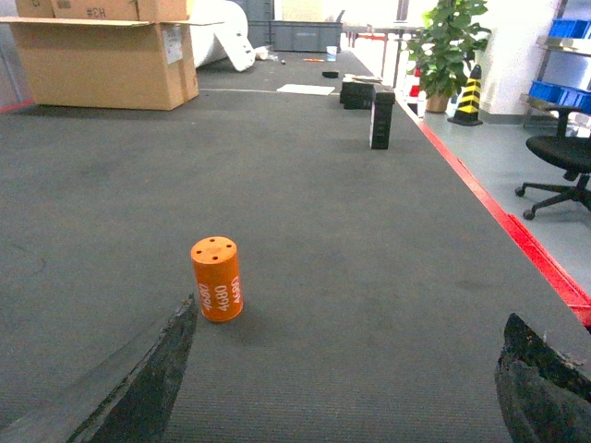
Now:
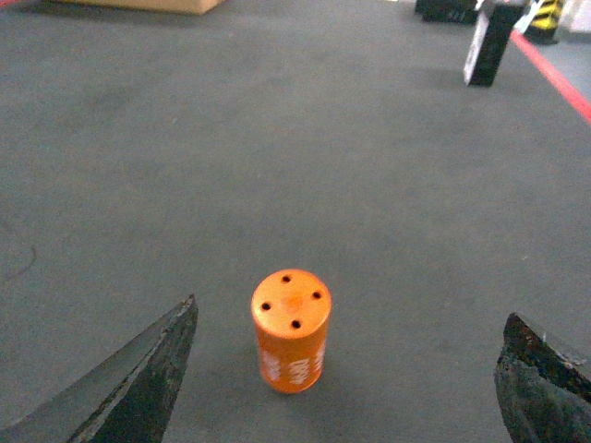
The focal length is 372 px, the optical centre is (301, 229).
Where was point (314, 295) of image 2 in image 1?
[227, 246]
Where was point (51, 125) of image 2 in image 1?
[51, 188]
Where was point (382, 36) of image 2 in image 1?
[312, 119]
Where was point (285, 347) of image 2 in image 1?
[210, 274]
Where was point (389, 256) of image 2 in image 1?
[294, 249]
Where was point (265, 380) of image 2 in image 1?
[204, 315]
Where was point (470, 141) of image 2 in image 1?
[365, 183]
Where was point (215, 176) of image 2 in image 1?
[176, 212]
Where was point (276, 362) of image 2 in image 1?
[207, 291]
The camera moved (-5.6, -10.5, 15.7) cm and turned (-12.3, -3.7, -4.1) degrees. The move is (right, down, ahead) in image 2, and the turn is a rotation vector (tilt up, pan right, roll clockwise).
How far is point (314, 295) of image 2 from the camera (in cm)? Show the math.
Same point in image 1: (227, 246)
Lens distortion: small
Without the rotation = (227, 246) rotated by (12.3, 3.7, 4.1) degrees = (253, 161)
Parallax in y = 161 − 295 = -134 px
Pixels from centre = 161 − 229 = -68 px
Depth = (focal length × move down − pixels from centre × move ahead) / parallax = (372 × (-10.5) − (-68) × 15.7) / (-134) = (-3906 − (-1067.6)) / (-134) = -2838.4 / (-134) = 21.2 cm
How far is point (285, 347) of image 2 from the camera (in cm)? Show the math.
Same point in image 1: (210, 274)
Lens distortion: small
Without the rotation = (210, 274) rotated by (12.3, 3.7, 4.1) degrees = (235, 188)
Parallax in y = 188 − 347 = -159 px
Pixels from centre = 188 − 229 = -41 px
Depth = (focal length × move down − pixels from centre × move ahead) / parallax = (372 × (-10.5) − (-41) × 15.7) / (-159) = (-3906 − (-643.7)) / (-159) = -3262.3 / (-159) = 20.5 cm
